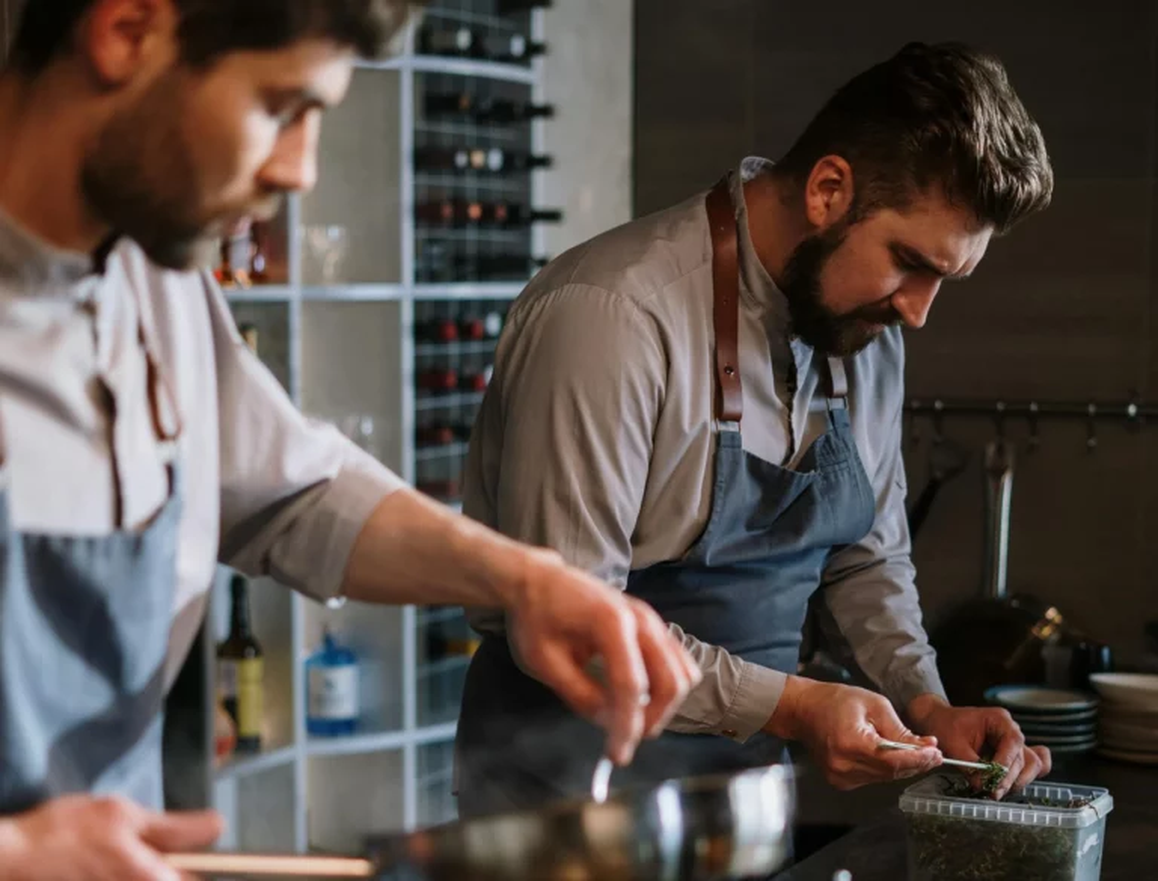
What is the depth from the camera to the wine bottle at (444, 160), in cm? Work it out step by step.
Edges: (413, 160), (482, 162)
Actual size across the view ≈ 16.1 cm
Apparent size = √((482 - 413)² + (162 - 160)²) = 69 px
Focal length ≈ 1650 px
Distance = focal length × actual size / apparent size = 1650 × 16.1 / 69 = 385.0 cm
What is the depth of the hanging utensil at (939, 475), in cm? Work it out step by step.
Edges: (942, 417), (911, 540)
Actual size across the view ≈ 29.9 cm
Apparent size = √((942 - 911)² + (540 - 417)²) = 127 px
Distance = focal length × actual size / apparent size = 1650 × 29.9 / 127 = 388.5 cm
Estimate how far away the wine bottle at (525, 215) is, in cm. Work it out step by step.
Edges: (480, 215), (562, 217)
Actual size across the view ≈ 19.8 cm
Apparent size = √((562 - 480)² + (217 - 215)²) = 82 px
Distance = focal length × actual size / apparent size = 1650 × 19.8 / 82 = 398.4 cm
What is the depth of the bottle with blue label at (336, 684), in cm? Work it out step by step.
Edges: (327, 631), (330, 736)
Actual size across the view ≈ 23.9 cm
Apparent size = √((330 - 327)² + (736 - 631)²) = 105 px
Distance = focal length × actual size / apparent size = 1650 × 23.9 / 105 = 375.6 cm
